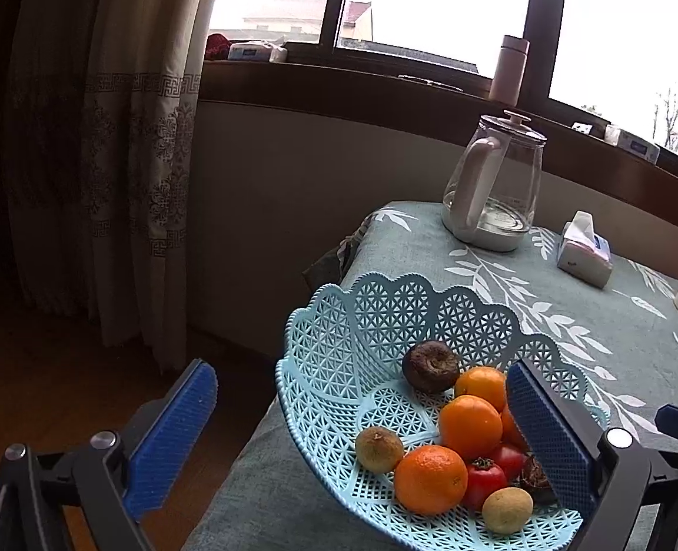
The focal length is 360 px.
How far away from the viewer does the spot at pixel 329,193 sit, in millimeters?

Maybe 842 mm.

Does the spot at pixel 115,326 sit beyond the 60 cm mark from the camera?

yes

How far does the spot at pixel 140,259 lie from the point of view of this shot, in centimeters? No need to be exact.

Roughly 91 cm from the viewpoint.

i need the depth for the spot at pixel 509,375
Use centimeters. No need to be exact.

It's 11 cm away.

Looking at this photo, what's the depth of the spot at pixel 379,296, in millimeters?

It's roughly 267 mm from the lens.

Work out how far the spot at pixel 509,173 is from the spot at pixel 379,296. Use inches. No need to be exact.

Estimated: 13 in.

